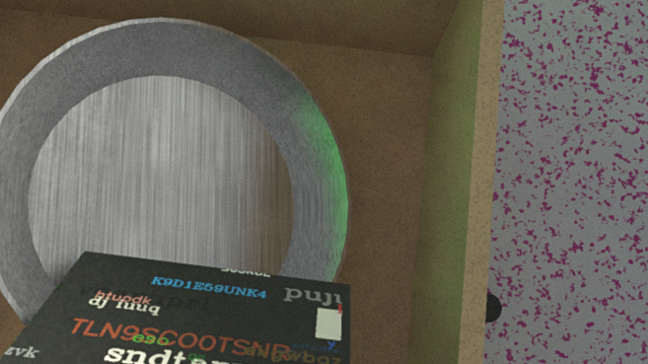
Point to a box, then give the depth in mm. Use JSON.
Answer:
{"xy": [180, 345], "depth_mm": 283}

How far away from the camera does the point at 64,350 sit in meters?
0.271

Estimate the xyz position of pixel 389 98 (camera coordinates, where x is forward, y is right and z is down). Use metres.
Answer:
(0.521, 0.053, -0.069)

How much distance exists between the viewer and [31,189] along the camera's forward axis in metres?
0.402

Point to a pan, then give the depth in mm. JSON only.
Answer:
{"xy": [161, 161], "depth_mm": 442}

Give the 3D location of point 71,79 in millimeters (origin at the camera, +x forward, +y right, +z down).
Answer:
(405, -163, -66)

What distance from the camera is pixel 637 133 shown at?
52.2cm

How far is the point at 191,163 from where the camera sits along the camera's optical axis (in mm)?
452

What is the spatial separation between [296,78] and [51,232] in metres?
0.195

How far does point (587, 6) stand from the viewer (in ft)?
1.786

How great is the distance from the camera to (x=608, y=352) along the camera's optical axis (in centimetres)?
48.6

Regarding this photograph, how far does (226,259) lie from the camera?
0.452 m

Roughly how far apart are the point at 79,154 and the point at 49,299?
0.142 m

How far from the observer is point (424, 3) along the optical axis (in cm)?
44.2
